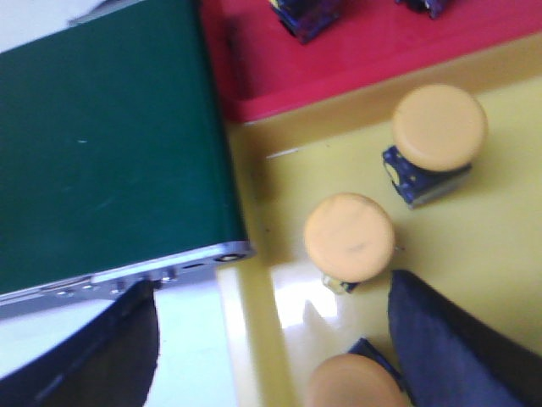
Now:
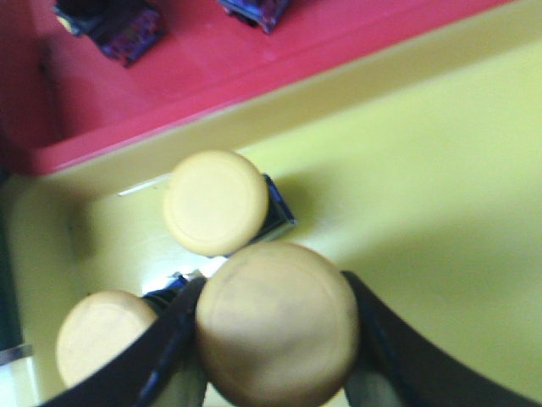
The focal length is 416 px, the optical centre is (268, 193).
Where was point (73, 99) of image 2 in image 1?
[254, 71]
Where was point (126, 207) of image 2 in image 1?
[302, 160]
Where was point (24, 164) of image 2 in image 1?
[230, 113]
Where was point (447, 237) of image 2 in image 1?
out of view
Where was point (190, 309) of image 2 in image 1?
on the gripper
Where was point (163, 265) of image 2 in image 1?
hidden
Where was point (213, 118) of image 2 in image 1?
[398, 78]
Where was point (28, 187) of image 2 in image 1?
[232, 132]
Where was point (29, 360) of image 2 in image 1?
[233, 272]
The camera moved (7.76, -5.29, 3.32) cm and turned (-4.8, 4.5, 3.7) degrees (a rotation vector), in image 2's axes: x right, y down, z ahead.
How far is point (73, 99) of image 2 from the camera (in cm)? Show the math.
In image 1: (254, 71)
Lens distortion: small
Without the rotation = (254, 71) rotated by (4.8, -4.5, -3.7) degrees = (211, 33)
Parallax in x = 211 − 73 = 138 px
Pixels from centre = 211 − 268 = -57 px
Depth = (focal length × move right − pixels from centre × move ahead) ÷ parallax = (416 × 7.76 − (-57) × 3.32) ÷ 138 = (3228.16 − (-189.24)) ÷ 138 = 3417.4 ÷ 138 = 24.8 cm
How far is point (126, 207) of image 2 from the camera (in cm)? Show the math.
In image 1: (302, 160)
Lens distortion: small
Without the rotation = (302, 160) rotated by (4.8, -4.5, -3.7) degrees = (266, 124)
Parallax in x = 266 − 126 = 140 px
Pixels from centre = 266 − 268 = -2 px
Depth = (focal length × move right − pixels from centre × move ahead) ÷ parallax = (416 × 7.76 − (-2) × 3.32) ÷ 140 = (3228.16 − (-6.64)) ÷ 140 = 3234.8 ÷ 140 = 23.1 cm
